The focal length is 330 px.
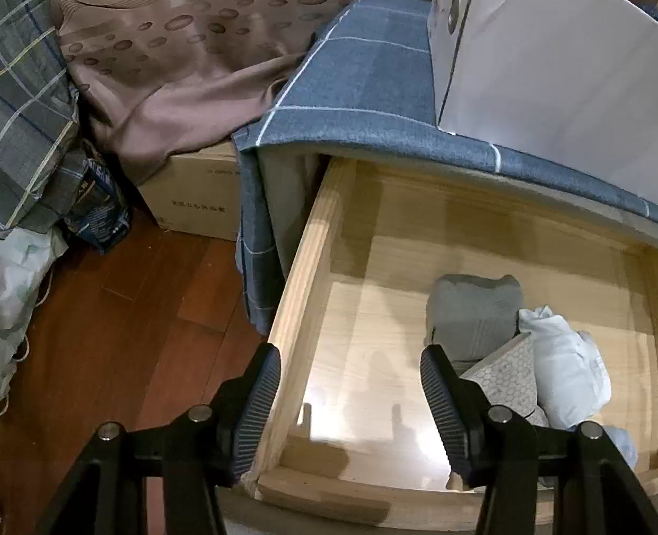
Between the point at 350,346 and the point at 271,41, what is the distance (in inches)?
19.31

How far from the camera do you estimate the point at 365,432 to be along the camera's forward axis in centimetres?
21.2

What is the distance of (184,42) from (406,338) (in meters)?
0.586

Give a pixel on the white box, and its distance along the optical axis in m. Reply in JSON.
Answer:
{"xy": [566, 70], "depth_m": 0.107}

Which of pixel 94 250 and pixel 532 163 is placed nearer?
pixel 532 163

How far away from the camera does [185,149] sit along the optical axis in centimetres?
47.8

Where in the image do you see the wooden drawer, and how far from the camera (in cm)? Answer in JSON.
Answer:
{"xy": [302, 300], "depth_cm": 18.9}

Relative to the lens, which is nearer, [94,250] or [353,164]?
[353,164]

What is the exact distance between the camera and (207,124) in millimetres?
479

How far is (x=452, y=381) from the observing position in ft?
0.295

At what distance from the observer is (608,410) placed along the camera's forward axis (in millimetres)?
201

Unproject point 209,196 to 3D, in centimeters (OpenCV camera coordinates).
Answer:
(-21.8, -12.7, 55.3)

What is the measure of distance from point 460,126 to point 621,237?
0.307 m

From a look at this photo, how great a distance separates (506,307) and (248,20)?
53.3cm

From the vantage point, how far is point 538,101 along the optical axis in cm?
12.7

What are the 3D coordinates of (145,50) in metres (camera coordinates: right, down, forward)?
(-0.349, -0.395, 0.432)

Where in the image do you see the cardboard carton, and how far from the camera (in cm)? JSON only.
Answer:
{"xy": [195, 193], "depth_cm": 55.6}

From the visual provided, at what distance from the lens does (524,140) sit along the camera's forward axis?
15.1cm

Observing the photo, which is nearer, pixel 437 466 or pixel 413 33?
pixel 437 466

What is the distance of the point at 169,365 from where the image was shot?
541 mm
